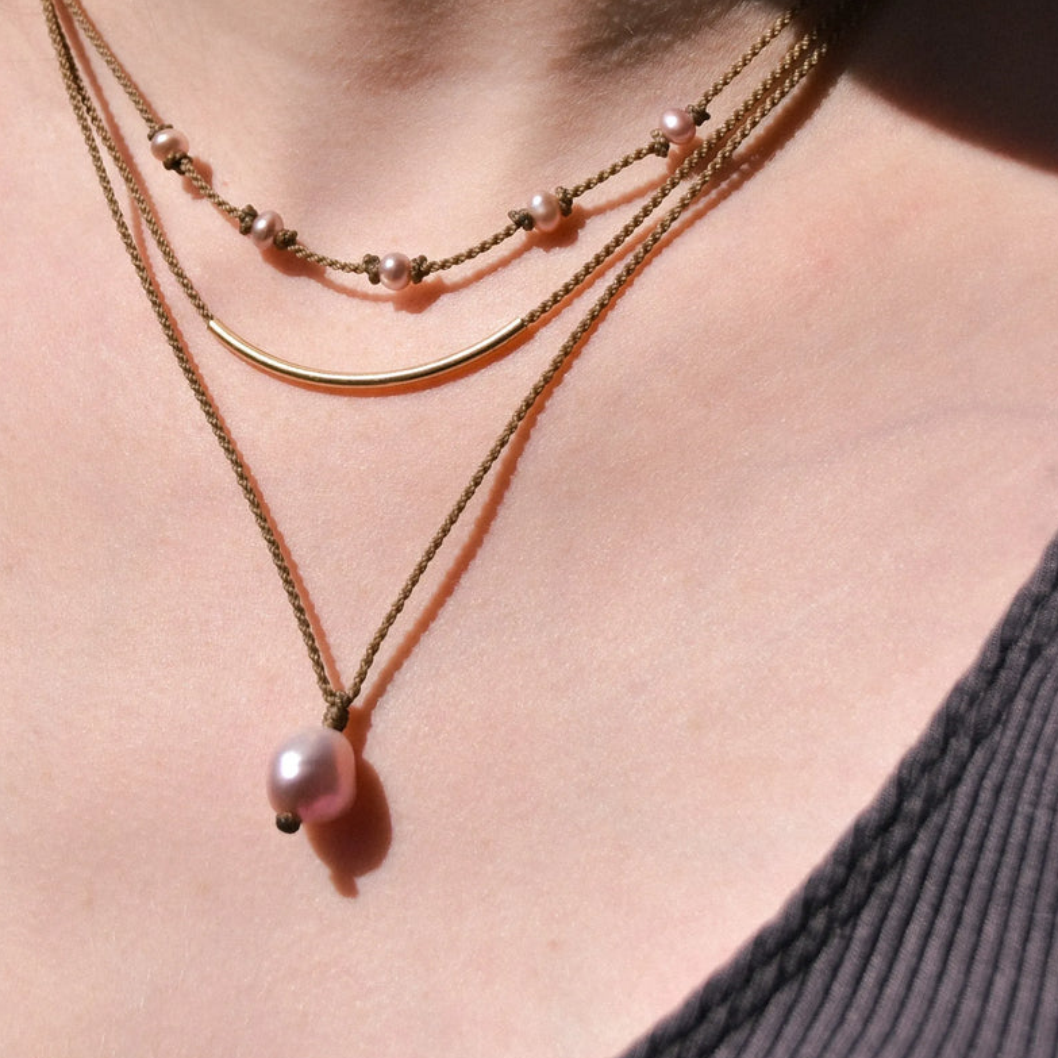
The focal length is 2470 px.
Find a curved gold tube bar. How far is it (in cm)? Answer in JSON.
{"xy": [364, 377], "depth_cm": 33.7}
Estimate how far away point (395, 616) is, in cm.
31.6
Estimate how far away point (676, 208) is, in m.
0.338
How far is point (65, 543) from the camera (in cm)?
32.9
